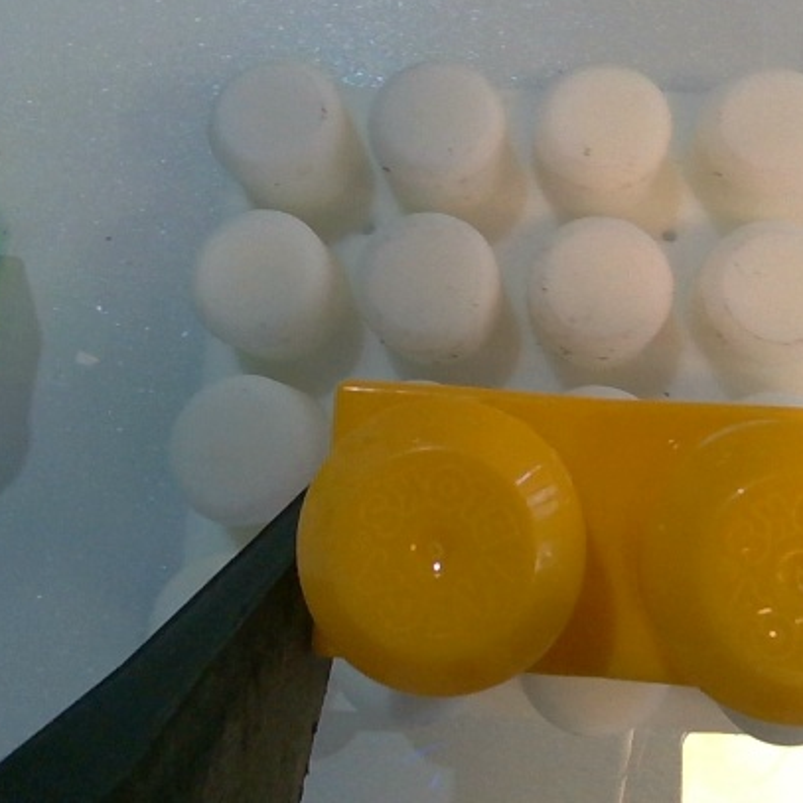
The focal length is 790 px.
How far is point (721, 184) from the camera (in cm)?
14.6
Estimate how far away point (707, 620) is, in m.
0.066
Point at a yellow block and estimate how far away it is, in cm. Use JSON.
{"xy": [736, 551], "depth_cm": 6.7}
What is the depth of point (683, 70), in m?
0.179
